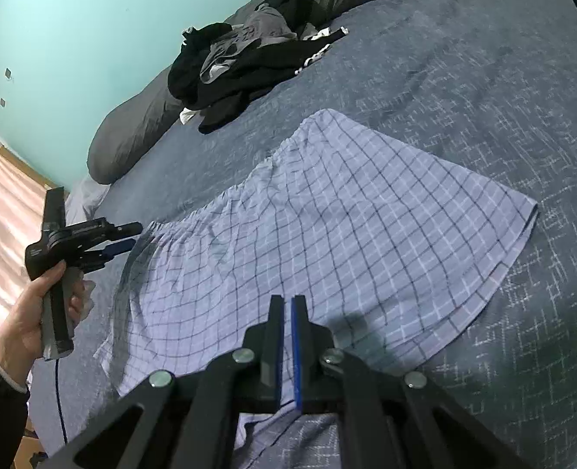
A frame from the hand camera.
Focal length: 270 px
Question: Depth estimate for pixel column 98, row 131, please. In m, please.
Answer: 0.95 metres

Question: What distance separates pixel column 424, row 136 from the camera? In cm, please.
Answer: 19 centimetres

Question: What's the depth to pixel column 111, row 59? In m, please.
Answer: 0.86 metres

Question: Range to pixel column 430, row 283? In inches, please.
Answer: 5 inches

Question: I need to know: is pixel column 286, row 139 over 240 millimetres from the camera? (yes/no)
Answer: Yes

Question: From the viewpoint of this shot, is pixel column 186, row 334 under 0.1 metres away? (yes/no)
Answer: No

